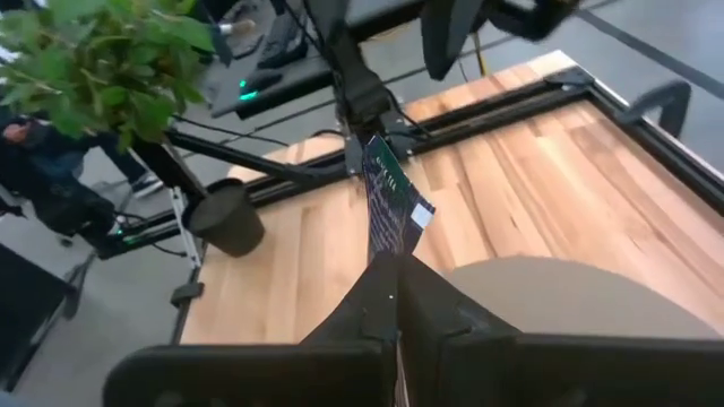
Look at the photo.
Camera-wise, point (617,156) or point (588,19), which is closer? Point (617,156).
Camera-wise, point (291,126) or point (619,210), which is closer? Point (619,210).
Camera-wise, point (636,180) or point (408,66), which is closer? Point (636,180).
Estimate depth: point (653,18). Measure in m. 2.16m.
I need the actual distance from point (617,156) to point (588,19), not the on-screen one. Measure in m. 2.51m.
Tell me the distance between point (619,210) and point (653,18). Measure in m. 2.49m.
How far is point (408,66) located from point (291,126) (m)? 0.98m.
